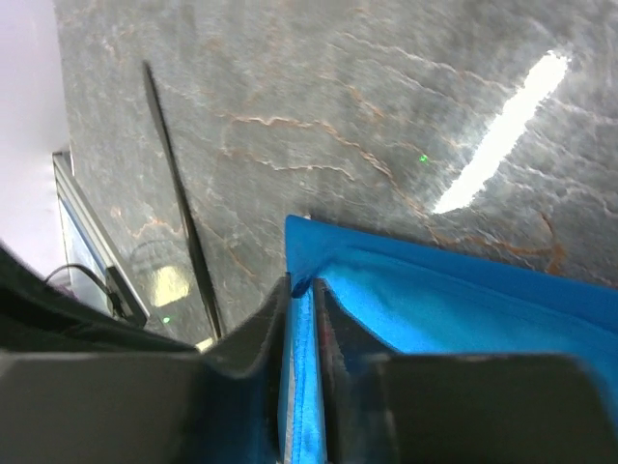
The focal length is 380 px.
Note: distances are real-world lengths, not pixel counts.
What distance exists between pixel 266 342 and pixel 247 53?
146 mm

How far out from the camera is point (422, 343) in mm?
147

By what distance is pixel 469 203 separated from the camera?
0.123 meters

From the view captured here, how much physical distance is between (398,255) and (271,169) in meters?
0.082

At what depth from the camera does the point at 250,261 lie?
23.2cm

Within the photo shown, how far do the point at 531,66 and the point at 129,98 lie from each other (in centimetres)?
28.6

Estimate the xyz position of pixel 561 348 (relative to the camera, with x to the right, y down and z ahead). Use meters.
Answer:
(0.076, 0.034, 0.111)

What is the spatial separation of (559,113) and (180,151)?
223mm

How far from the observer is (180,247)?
304 millimetres

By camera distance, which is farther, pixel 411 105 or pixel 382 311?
pixel 382 311

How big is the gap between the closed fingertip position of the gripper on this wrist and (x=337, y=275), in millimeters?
24

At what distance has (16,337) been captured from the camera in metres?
0.150

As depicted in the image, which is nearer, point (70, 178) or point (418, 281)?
point (418, 281)

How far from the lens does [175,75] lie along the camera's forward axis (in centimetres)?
23.7

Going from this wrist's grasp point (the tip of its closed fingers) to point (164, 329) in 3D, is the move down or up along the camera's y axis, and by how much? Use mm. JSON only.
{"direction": "down", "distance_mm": 79}

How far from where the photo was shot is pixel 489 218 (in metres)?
0.120

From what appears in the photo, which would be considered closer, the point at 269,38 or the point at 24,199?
the point at 269,38

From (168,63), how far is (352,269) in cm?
18.1

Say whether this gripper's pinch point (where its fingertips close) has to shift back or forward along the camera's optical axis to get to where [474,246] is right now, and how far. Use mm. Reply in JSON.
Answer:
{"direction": "back", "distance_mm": 23}

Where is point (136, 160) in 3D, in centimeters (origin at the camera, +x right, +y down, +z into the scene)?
(-14.6, -6.2, 32.2)

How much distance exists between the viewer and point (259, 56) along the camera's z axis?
0.177 meters

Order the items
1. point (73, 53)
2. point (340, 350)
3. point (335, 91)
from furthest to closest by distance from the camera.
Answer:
point (73, 53) → point (335, 91) → point (340, 350)

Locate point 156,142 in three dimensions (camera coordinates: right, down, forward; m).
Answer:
(-0.113, -0.068, 0.282)

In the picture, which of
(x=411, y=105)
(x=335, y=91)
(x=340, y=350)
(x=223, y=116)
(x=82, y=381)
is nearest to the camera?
(x=82, y=381)

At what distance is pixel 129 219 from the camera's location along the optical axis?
0.378 metres

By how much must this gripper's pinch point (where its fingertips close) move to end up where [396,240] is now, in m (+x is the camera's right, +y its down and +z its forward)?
(0.036, -0.018, -0.004)

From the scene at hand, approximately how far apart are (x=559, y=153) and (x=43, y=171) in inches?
25.72
